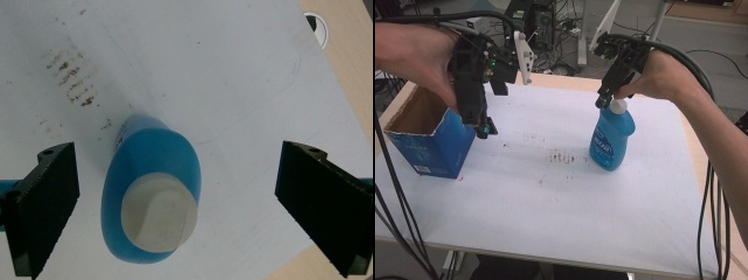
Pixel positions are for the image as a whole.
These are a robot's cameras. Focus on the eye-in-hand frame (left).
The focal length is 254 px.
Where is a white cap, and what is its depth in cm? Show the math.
Pixel: (157, 215)
Endpoints: (130, 185), (184, 241)
Span in pixels = sqrt((184 - 130)**2 + (241 - 185)**2) = 78 px
Real span ~ 3.3 cm
Depth = focal length * real span / span in pixels = 254 * 3.3 / 78 = 10.7 cm
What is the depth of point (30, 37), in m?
0.269
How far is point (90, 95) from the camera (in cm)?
28.2
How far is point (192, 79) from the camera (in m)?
0.291
